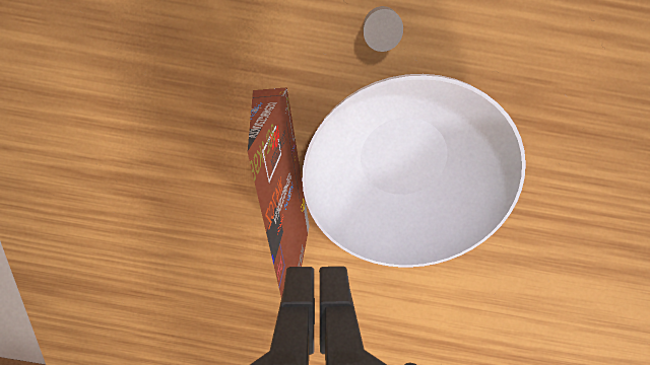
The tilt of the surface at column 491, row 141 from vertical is 46 degrees.
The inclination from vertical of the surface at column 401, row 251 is 22 degrees.
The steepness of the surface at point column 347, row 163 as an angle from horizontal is 28 degrees.
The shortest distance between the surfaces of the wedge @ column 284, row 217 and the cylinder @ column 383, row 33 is 6.5 centimeters.
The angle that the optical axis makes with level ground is 60 degrees.
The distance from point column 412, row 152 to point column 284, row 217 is 11.3 centimeters.
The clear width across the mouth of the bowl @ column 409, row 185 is 14.3 centimeters.
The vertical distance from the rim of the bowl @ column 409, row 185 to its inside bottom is 4.2 centimeters.
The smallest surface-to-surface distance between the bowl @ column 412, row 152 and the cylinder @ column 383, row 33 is 1.7 centimeters.
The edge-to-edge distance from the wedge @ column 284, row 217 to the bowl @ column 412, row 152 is 0.9 centimeters.
